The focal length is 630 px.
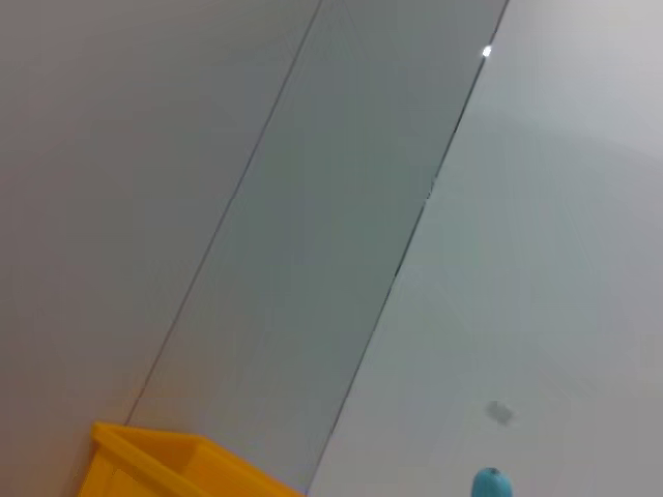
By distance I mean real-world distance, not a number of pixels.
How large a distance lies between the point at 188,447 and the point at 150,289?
0.544ft

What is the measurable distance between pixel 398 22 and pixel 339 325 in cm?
37.0

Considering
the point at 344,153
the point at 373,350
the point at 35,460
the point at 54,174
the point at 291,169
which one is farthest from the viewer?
the point at 373,350

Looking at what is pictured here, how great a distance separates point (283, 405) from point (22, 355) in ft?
1.196

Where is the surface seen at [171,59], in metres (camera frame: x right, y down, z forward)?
(-0.111, -0.140, 0.461)

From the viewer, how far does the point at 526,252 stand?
851 millimetres

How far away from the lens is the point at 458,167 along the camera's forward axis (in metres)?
0.924

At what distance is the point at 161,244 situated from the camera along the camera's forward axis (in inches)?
19.66

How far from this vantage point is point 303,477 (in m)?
0.833

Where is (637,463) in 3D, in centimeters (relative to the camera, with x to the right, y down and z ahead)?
(36.0, 24.4, 73.3)

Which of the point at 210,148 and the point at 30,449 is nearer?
the point at 30,449

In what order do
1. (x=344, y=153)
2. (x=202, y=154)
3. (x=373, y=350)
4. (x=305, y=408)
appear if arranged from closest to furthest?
(x=202, y=154) → (x=344, y=153) → (x=305, y=408) → (x=373, y=350)

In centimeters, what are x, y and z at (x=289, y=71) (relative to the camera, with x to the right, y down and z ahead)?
(-3.2, -16.5, 57.9)

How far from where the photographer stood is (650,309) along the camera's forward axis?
2.553 ft

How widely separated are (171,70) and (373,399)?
0.553 m

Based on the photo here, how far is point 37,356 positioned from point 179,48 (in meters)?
0.240

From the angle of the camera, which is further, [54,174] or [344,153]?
[344,153]

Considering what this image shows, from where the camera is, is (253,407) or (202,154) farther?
(253,407)

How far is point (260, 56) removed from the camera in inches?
21.29

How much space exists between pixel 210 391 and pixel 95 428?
0.452ft

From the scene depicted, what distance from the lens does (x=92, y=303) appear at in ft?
1.505

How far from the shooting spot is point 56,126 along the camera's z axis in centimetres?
39.8

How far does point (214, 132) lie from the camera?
517 millimetres
